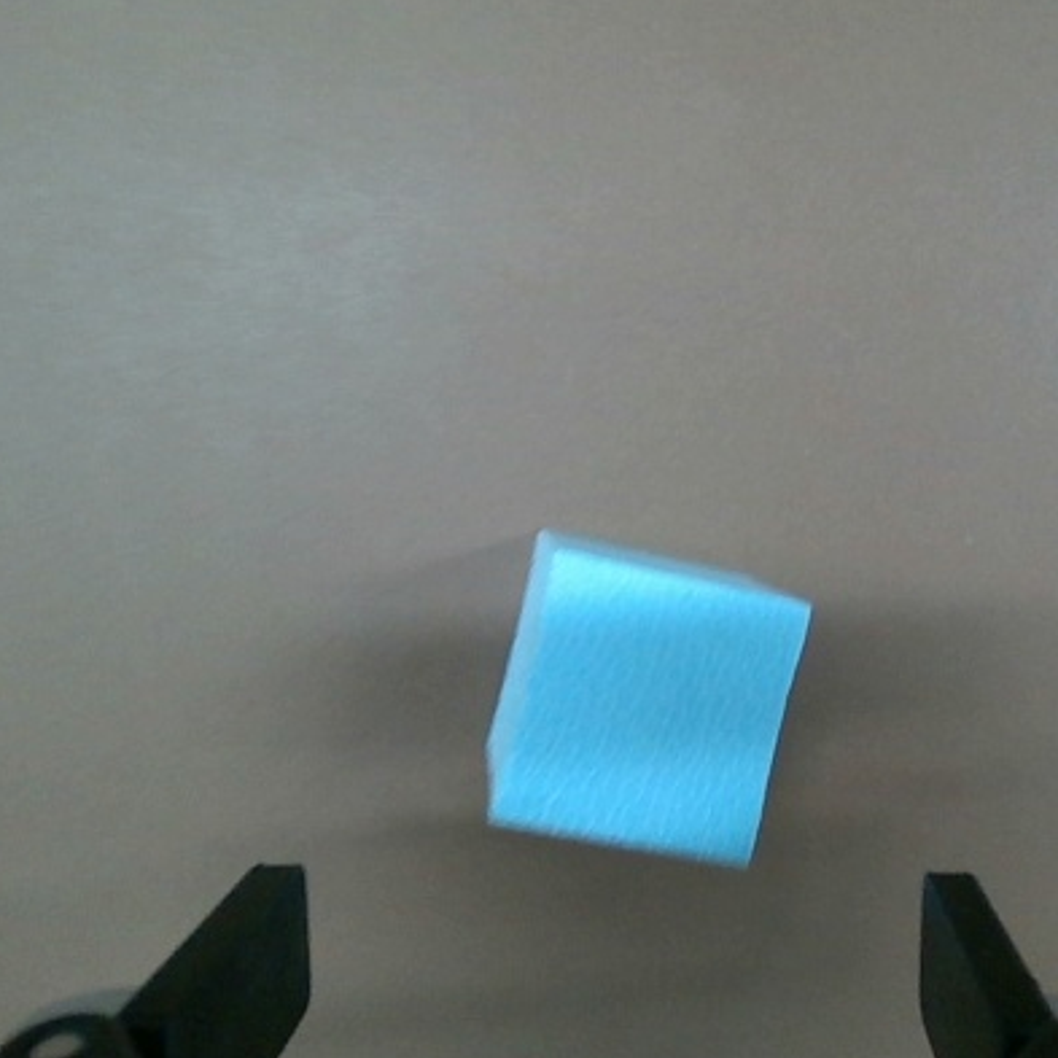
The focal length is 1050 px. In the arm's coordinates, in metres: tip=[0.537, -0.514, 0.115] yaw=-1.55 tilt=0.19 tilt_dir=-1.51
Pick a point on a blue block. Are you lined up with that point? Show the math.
Blue block: pixel (644, 701)
Where the gripper would land: (587, 784)
Offset right in the image ≈ 0.011 m
Offset up in the image ≈ 0.017 m
Image right, in the arm's axes = (cos(yaw), sin(yaw)) = (cos(-1.55), sin(-1.55)) = (0.021, -1.000)
Image up, in the arm's axes = (-sin(yaw), cos(yaw)) = (1.000, 0.021)
Move = offset right * image right + offset up * image up = 0.011 * (0.021, -1.000) + 0.017 * (1.000, 0.021) = (0.017, -0.011) m
New position = tip + move = (0.537, -0.514) + (0.017, -0.011) = (0.554, -0.525) m
Distance to move = sqrt(0.017^2 + (-0.011)^2) = 0.02025 m
Lined up (within 0.02 m)? 0.02025 >= 0.02, so no
